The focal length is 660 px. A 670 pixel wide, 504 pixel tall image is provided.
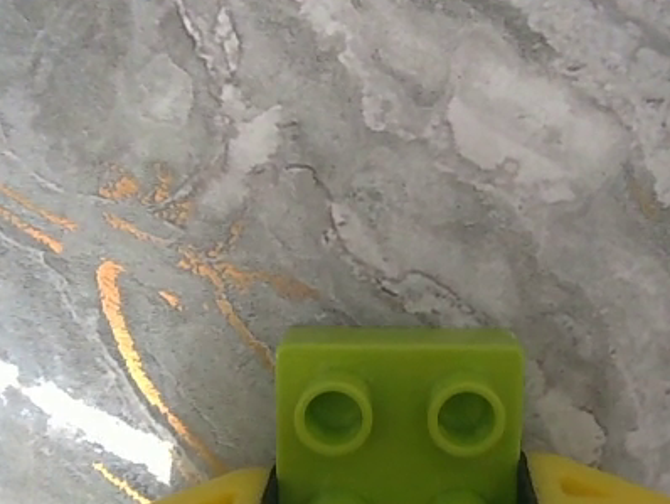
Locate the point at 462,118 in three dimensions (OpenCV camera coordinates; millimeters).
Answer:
(17, -18, 88)

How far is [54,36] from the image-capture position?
90 mm

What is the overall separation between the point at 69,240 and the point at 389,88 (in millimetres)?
49

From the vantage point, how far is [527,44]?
8.6 cm

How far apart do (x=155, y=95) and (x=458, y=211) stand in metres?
0.04

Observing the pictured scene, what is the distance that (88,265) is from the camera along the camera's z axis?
94 mm

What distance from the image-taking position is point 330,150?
9.0cm

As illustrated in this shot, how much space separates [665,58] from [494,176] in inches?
1.10

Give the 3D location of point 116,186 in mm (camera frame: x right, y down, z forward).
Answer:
(-30, -9, 92)

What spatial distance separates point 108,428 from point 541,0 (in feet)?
0.28

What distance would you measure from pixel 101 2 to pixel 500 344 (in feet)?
0.23

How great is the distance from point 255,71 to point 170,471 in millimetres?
58

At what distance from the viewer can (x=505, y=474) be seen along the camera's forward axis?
3.19 inches

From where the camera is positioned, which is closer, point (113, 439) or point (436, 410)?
point (436, 410)

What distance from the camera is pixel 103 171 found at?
0.09m

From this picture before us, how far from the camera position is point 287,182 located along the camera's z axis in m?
0.09

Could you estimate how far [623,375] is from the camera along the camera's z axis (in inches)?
3.57

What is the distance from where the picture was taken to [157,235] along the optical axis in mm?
93

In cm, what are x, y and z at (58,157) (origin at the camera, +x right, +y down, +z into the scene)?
(-3.8, -1.3, 9.2)
